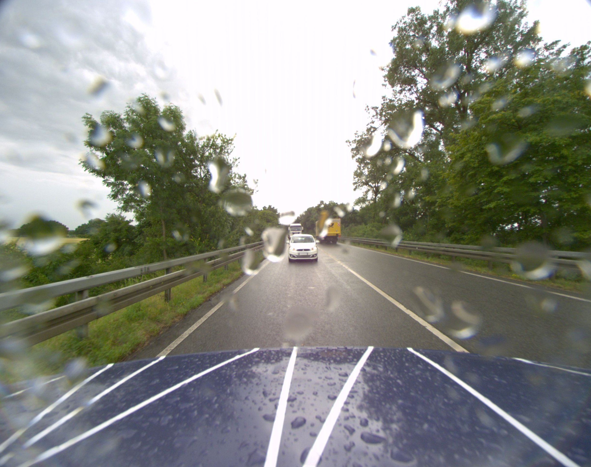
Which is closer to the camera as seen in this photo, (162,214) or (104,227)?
(162,214)

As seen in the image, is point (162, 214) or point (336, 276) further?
point (162, 214)

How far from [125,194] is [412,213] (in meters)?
21.6

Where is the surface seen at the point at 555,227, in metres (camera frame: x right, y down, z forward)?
(12.32, -0.27, 10.43)

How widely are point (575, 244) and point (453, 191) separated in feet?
16.5

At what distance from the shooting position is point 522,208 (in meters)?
9.32

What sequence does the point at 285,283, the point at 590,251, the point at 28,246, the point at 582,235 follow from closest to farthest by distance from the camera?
1. the point at 285,283
2. the point at 582,235
3. the point at 590,251
4. the point at 28,246

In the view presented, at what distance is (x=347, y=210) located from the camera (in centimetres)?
5436

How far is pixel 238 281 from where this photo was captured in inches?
307

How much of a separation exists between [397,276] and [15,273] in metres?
16.2

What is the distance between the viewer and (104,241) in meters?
17.8

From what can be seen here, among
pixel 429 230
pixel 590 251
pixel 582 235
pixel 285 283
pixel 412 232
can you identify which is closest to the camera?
pixel 285 283

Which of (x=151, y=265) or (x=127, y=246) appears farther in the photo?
(x=127, y=246)

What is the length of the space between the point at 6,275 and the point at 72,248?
5227 millimetres

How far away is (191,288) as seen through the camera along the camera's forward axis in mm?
6605

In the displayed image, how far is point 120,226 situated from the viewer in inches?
719

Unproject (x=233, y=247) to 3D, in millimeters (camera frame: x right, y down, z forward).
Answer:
(-4522, 1030, 16374)

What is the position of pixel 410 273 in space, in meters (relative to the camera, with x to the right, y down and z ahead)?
(4.46, 1.53, 8.50)

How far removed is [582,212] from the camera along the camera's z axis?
8039mm

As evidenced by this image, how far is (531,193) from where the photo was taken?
337 inches

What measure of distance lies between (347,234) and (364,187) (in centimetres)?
1776

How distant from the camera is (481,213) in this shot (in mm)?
11725

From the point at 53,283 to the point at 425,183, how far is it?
22.0 m
